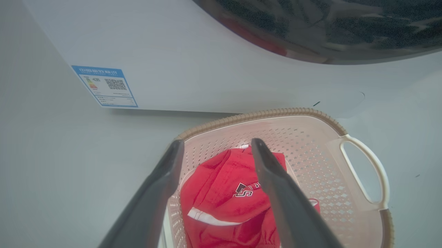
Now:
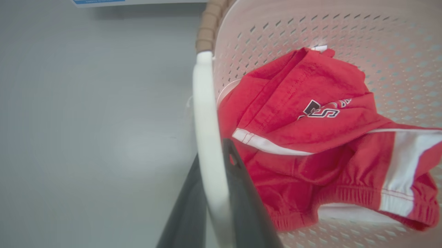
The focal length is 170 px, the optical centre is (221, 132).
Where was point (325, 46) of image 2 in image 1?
[247, 144]
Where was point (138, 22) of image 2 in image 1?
[126, 132]
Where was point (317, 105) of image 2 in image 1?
[244, 186]
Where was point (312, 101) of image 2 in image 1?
[240, 183]
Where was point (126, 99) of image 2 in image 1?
[111, 188]
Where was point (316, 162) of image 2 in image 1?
[247, 228]
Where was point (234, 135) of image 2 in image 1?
[188, 213]
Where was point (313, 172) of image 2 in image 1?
[246, 236]
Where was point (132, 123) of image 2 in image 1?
[114, 207]
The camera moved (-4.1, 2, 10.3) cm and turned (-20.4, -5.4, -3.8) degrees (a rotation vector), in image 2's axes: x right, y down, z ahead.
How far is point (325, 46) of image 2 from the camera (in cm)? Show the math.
Match in image 1: (247, 144)
Lens distortion: small
Without the rotation = (247, 144) rotated by (20.4, 5.4, 3.8) degrees = (266, 84)
Shift in x = 266 - 325 = -59 px
Pixels from centre = 266 - 221 = 45 px
Depth = (focal length * move right - pixels from centre * move ahead) / shift = (170 * (-4.1) - 45 * 10.3) / (-59) = (-697 - 463.5) / (-59) = -1160.5 / (-59) = 19.7 cm
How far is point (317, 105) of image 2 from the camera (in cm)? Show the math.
Match in image 1: (244, 186)
Lens distortion: small
Without the rotation = (244, 186) rotated by (20.4, 5.4, 3.8) degrees = (258, 126)
Shift in x = 258 - 317 = -59 px
Pixels from centre = 258 - 221 = 37 px
Depth = (focal length * move right - pixels from centre * move ahead) / shift = (170 * (-4.1) - 37 * 10.3) / (-59) = (-697 - 381.1) / (-59) = -1078.1 / (-59) = 18.3 cm
